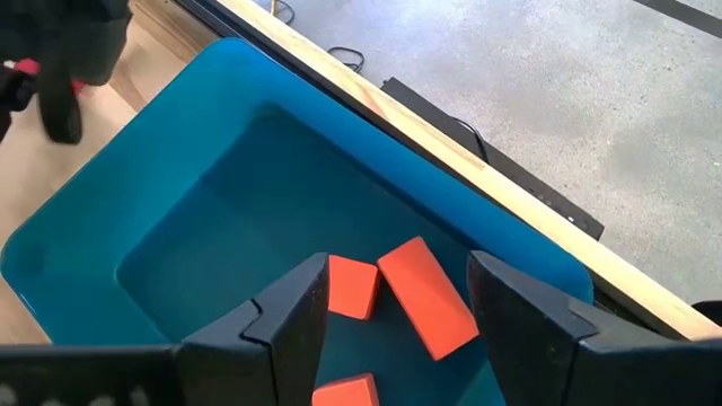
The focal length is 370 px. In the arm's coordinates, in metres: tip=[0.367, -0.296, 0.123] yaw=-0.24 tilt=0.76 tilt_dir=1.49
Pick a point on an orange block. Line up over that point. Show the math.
Orange block: pixel (437, 310)
Going straight down, the gripper lands at: (412, 305)
Offset right in the picture ≈ 0.013 m
Offset up in the picture ≈ -0.003 m
Picture right, in the arm's axes = (cos(yaw), sin(yaw)) = (cos(-0.24), sin(-0.24)) = (0.971, -0.238)
Picture up, in the arm's axes = (-sin(yaw), cos(yaw)) = (0.238, 0.971)
Move = offset right × picture right + offset up × picture up = 0.013 × (0.971, -0.238) + (-0.003) × (0.238, 0.971) = (0.012, -0.006) m
Goal = tip + move = (0.367, -0.296) + (0.012, -0.006) = (0.379, -0.302) m
Distance to move = √(0.012² + (-0.006)²) = 0.013 m
Lined up to begin with (within 0.02 m)? 0.013 < 0.02, so yes
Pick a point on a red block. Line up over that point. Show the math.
Red block: pixel (354, 275)
Going straight down, the gripper lands at: (412, 305)
Offset right in the picture ≈ -0.031 m
Offset up in the picture ≈ 0.017 m
Picture right, in the arm's axes = (cos(yaw), sin(yaw)) = (cos(-0.24), sin(-0.24)) = (0.971, -0.238)
Picture up, in the arm's axes = (-sin(yaw), cos(yaw)) = (0.238, 0.971)
Move = offset right × picture right + offset up × picture up = -0.031 × (0.971, -0.238) + 0.017 × (0.238, 0.971) = (-0.026, 0.024) m
Goal = tip + move = (0.367, -0.296) + (-0.026, 0.024) = (0.341, -0.272) m
Distance to move = √((-0.026)² + 0.024²) = 0.035 m
Lined up to begin with (within 0.02 m)? 0.035 ≥ 0.02, so no
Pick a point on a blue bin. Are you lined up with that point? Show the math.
Blue bin: pixel (246, 179)
Going straight down, the gripper lands at: (412, 305)
Offset right in the picture ≈ -0.118 m
Offset up in the picture ≈ 0.095 m
Picture right, in the arm's axes = (cos(yaw), sin(yaw)) = (cos(-0.24), sin(-0.24)) = (0.971, -0.238)
Picture up, in the arm's axes = (-sin(yaw), cos(yaw)) = (0.238, 0.971)
Move = offset right × picture right + offset up × picture up = -0.118 × (0.971, -0.238) + 0.095 × (0.238, 0.971) = (-0.092, 0.120) m
Goal = tip + move = (0.367, -0.296) + (-0.092, 0.120) = (0.275, -0.176) m
Distance to move = √((-0.092)² + 0.120²) = 0.151 m
Lined up (within 0.02 m)? 0.151 ≥ 0.02, so no
